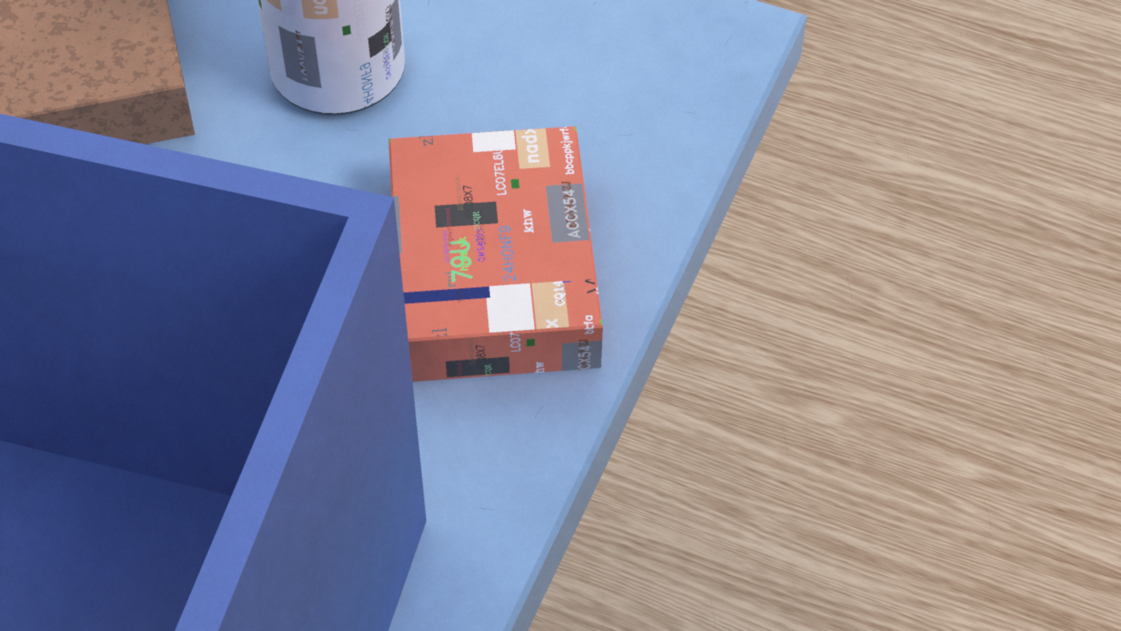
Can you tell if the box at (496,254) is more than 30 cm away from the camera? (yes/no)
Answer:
yes
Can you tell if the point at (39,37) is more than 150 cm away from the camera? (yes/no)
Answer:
no
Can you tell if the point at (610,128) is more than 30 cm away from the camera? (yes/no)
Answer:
yes
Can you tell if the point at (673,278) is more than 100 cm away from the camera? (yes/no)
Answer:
no
